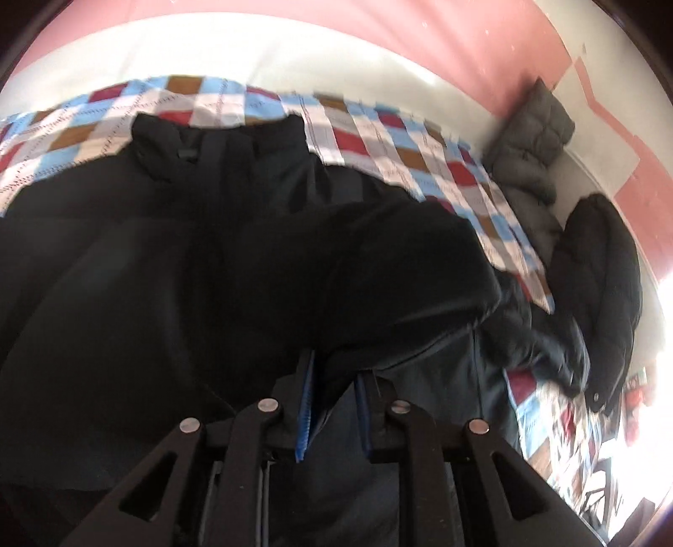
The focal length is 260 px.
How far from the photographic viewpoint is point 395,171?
16.17 inches

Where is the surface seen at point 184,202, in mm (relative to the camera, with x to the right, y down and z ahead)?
(-112, -66, 165)

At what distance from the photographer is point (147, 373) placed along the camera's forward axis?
0.11 meters

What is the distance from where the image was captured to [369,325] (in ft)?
0.34

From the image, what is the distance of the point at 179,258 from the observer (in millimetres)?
150

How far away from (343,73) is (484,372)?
0.58 metres

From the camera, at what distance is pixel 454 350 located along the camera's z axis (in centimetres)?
19.4

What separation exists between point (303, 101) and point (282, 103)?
5.1 cm

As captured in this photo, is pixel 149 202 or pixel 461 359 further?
pixel 461 359

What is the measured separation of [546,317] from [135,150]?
0.54m

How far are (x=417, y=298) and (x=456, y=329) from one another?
2.1 centimetres

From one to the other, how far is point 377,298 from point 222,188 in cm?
15.6

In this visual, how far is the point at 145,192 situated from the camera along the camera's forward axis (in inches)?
5.92

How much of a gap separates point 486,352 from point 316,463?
182 mm

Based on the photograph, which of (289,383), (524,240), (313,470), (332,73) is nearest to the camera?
(289,383)

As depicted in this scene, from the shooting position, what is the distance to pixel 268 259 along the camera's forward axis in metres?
0.14

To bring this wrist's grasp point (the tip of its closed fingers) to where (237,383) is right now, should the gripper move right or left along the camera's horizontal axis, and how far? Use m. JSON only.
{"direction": "left", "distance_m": 0.051}

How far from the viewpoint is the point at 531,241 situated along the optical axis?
56.3 centimetres

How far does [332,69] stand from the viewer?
15.59 inches

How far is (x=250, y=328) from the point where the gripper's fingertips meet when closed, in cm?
4.7

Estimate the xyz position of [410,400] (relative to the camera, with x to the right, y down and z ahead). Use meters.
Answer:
(0.053, 0.077, 0.162)

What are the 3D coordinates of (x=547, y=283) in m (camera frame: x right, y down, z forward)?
(0.526, -0.014, 0.477)

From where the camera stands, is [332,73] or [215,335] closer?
[215,335]

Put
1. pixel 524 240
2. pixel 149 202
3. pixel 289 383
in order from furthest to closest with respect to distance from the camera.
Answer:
pixel 524 240 → pixel 149 202 → pixel 289 383

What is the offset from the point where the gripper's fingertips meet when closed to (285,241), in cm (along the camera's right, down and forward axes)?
(-2.6, -6.1, 0.8)

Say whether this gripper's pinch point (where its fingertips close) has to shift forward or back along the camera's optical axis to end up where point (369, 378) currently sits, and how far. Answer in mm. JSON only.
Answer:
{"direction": "back", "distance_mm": 35}
